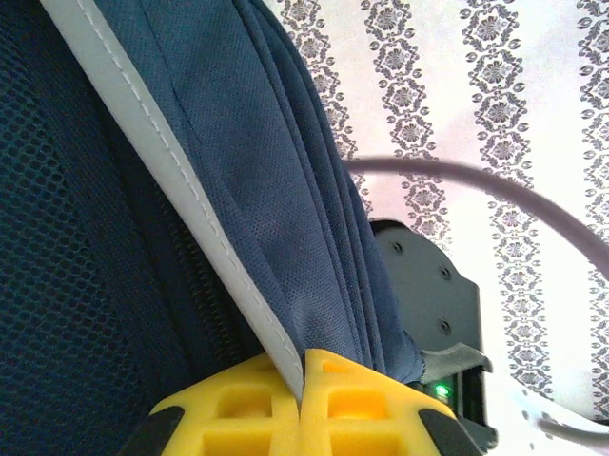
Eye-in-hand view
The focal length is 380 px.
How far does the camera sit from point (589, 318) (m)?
0.649 m.
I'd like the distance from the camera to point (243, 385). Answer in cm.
7.2 cm.
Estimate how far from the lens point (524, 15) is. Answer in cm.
50.2 cm.
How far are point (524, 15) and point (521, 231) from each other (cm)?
32.7 cm.
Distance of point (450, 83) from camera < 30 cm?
Nope.
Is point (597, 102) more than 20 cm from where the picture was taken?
Yep.
